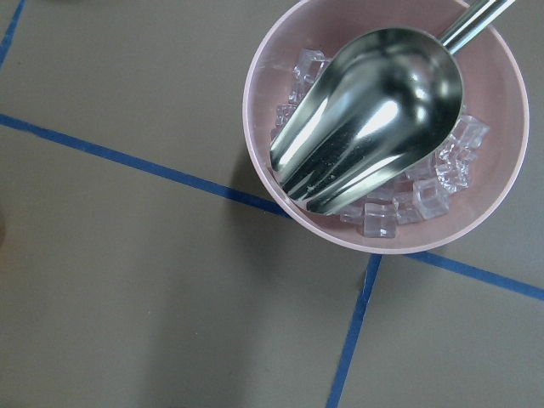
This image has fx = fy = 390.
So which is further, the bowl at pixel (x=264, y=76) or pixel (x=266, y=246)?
Pixel (x=266, y=246)
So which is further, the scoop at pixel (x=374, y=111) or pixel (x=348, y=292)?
Pixel (x=348, y=292)
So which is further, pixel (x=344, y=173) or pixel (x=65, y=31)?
Pixel (x=65, y=31)
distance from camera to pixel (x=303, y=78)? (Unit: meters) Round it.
0.33 m
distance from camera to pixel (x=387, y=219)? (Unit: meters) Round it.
0.32 m
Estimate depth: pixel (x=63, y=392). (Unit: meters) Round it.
0.35 m
